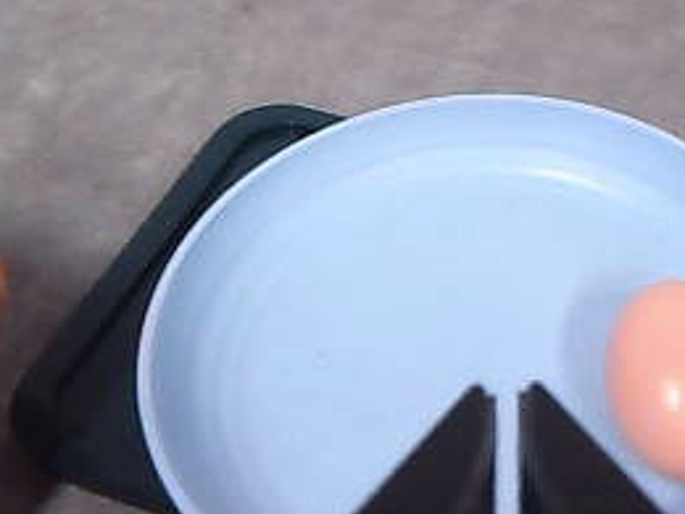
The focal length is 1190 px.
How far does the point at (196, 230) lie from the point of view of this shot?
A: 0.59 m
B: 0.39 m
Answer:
B
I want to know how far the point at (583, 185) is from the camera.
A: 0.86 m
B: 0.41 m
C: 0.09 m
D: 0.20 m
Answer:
B
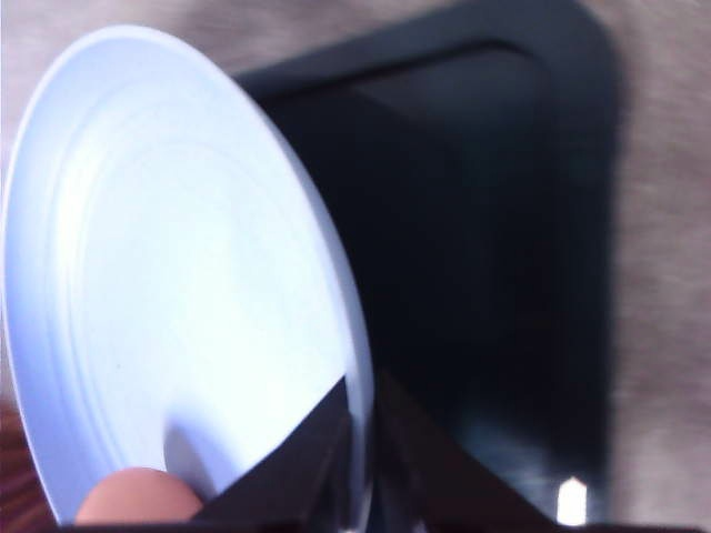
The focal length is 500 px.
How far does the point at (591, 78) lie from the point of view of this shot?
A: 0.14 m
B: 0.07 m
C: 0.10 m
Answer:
C
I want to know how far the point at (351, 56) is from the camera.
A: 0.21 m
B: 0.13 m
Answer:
B
